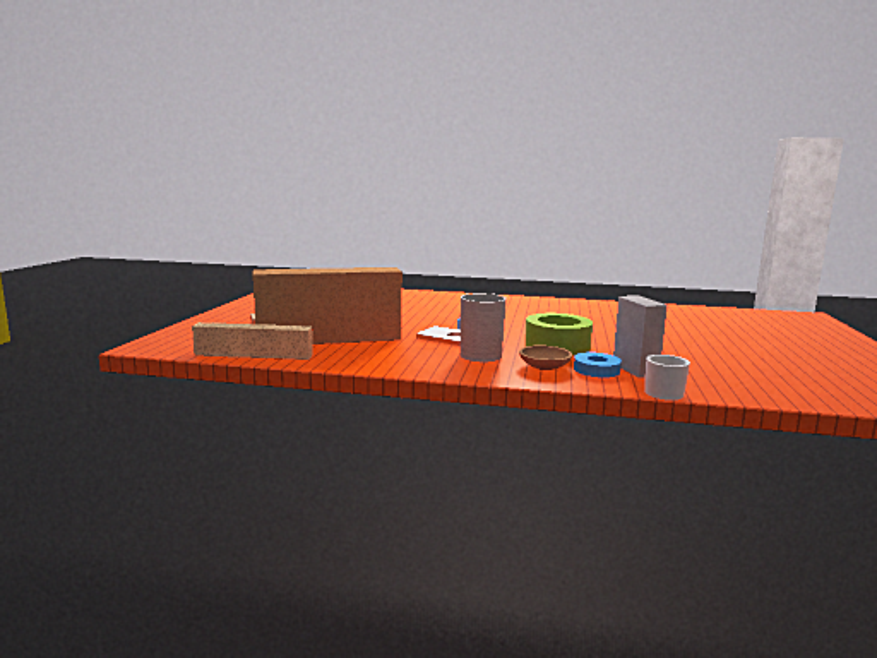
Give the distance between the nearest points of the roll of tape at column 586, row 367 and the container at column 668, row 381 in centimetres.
about 6 cm
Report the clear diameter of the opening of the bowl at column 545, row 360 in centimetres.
about 7 cm
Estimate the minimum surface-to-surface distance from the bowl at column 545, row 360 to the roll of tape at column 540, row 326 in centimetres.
about 3 cm
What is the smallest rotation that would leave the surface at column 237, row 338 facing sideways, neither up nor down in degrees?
about 0°
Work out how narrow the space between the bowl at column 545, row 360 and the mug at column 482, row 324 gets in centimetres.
about 4 cm
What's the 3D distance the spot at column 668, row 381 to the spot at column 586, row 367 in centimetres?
about 14 cm
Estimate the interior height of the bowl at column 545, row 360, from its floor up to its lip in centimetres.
about 2 cm
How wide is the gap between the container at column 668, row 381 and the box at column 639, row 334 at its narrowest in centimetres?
about 4 cm
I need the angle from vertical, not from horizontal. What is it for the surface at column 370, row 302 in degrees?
about 0°
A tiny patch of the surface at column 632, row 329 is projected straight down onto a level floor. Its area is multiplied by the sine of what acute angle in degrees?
about 0°
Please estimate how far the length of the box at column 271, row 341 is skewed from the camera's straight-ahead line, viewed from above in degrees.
about 87°
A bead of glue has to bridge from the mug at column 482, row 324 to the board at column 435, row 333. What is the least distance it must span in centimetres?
about 3 cm
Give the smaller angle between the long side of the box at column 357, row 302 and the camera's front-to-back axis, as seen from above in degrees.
about 75°
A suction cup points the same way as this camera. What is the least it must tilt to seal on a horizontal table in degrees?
about 76°
